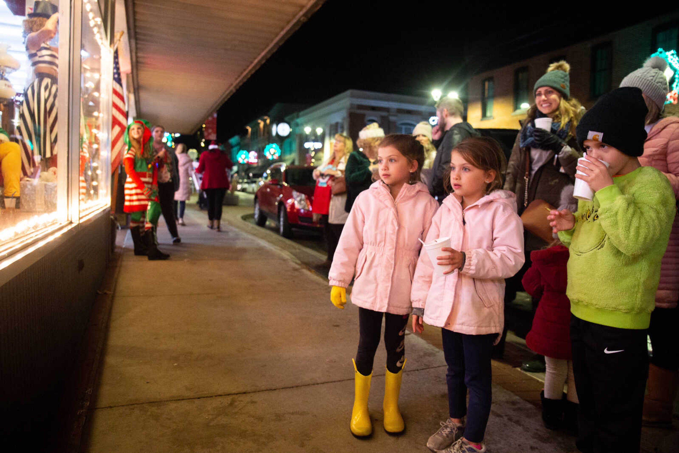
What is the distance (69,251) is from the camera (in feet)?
9.81

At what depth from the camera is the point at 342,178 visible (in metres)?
6.07

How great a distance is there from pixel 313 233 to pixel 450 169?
8.54 metres

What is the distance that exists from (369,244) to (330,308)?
2250 millimetres

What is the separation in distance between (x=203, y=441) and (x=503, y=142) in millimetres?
5358

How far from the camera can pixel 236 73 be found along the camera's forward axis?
10.0m

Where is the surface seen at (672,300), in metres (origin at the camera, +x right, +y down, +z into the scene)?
(1.77, 0.39, 2.55)

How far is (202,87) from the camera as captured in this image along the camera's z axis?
1159 centimetres

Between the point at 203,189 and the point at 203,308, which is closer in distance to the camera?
the point at 203,308

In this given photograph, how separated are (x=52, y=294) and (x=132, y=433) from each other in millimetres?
821

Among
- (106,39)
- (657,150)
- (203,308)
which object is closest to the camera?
(657,150)

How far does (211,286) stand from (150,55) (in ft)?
18.7

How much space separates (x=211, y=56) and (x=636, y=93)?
8114mm

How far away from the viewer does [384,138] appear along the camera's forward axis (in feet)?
9.09

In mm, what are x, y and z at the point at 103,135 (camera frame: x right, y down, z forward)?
(-3052, -1179, 6230)

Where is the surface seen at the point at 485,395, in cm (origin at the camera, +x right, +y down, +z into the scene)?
(69, 80, 228)

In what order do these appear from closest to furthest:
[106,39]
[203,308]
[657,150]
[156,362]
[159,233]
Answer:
1. [657,150]
2. [156,362]
3. [203,308]
4. [106,39]
5. [159,233]

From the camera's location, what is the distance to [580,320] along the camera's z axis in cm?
224

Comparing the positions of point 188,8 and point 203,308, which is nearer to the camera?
point 203,308

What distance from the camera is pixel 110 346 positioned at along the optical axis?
11.7ft

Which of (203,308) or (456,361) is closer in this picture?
(456,361)

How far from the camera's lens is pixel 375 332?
267 cm

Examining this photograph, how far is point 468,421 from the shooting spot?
90.9 inches
